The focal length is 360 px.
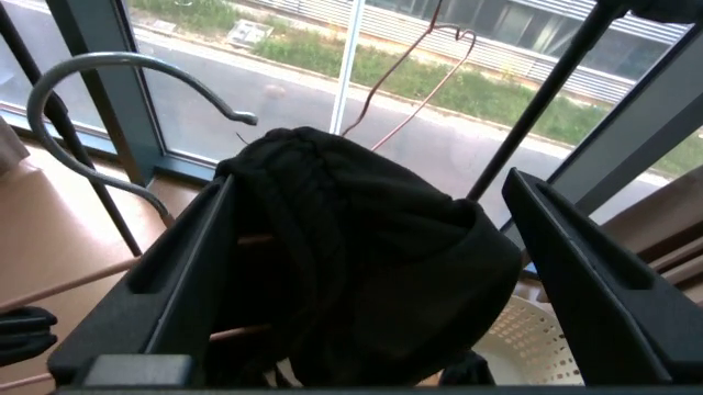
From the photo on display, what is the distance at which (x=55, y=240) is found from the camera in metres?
1.175
